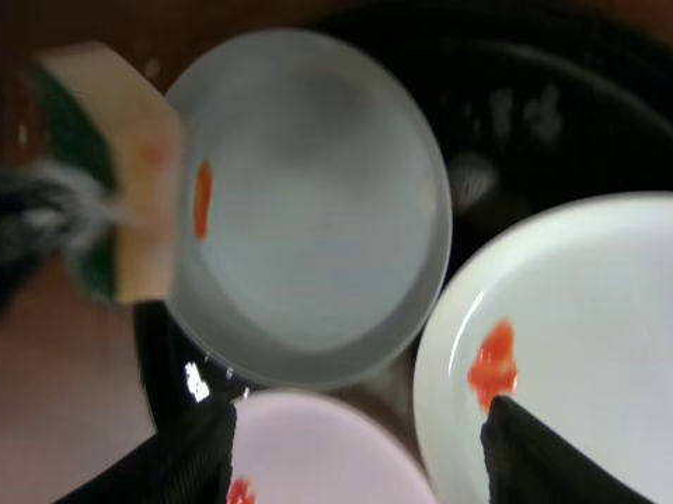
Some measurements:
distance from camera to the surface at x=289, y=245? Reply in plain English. The z-distance from the camera to the surface at x=289, y=245 is 270 mm.
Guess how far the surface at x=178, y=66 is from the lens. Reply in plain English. Along the camera's viewing axis, the surface at x=178, y=66 is 306 mm out.
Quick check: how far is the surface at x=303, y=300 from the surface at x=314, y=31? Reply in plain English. The distance of the surface at x=303, y=300 from the surface at x=314, y=31 is about 153 mm.
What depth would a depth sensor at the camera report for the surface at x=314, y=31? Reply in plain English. The surface at x=314, y=31 lies at roughly 255 mm from the camera.
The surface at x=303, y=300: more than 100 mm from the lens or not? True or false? True.
